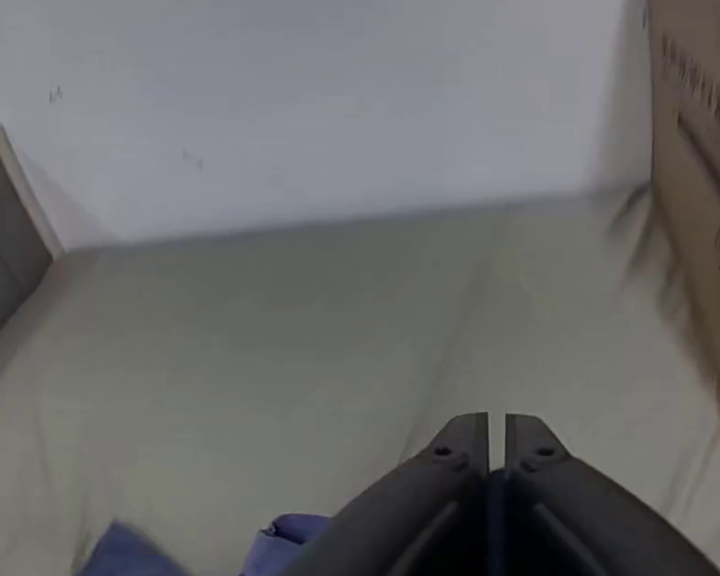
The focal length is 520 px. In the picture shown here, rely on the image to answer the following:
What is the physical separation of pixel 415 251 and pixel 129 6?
2.470 feet

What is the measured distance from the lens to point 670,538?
0.062 meters

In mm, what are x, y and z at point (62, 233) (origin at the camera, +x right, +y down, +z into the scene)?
(-861, -120, 1373)

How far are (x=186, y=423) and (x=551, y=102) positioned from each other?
781mm

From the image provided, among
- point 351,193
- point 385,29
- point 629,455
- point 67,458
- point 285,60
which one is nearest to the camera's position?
point 629,455

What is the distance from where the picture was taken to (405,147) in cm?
94.7

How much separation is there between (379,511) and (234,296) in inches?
35.39

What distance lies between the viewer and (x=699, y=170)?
0.534 metres

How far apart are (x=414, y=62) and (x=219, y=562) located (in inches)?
31.44

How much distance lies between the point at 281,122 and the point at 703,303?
31.60 inches

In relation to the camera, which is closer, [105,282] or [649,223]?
[649,223]

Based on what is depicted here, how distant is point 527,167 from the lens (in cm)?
90.7

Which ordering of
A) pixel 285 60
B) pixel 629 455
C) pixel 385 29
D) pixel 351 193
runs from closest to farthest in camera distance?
1. pixel 629 455
2. pixel 385 29
3. pixel 285 60
4. pixel 351 193

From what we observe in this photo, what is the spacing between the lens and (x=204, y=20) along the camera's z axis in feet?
2.913

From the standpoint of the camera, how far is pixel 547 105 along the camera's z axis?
0.825 metres

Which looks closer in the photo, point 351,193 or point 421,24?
point 421,24

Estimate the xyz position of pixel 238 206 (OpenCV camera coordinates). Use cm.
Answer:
(-27.0, -17.0, 113.5)

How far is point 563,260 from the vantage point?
76.7 cm

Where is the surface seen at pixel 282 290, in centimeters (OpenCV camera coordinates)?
(-13.7, 0.6, 92.1)

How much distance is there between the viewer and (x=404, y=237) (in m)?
0.942

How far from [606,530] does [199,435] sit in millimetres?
711

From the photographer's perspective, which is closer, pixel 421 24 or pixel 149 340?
pixel 421 24

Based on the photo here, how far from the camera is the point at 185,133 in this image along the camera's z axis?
3.463 ft
